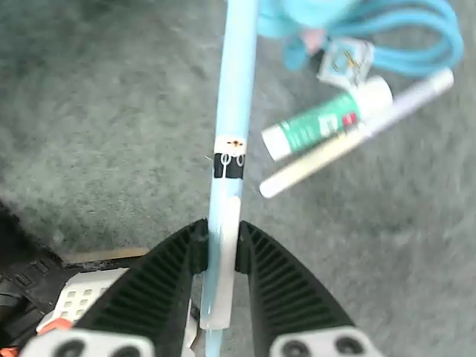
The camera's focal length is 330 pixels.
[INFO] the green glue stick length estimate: 8.4cm
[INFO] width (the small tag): 3.2cm
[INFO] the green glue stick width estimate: 2.0cm
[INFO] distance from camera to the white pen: 22.9cm
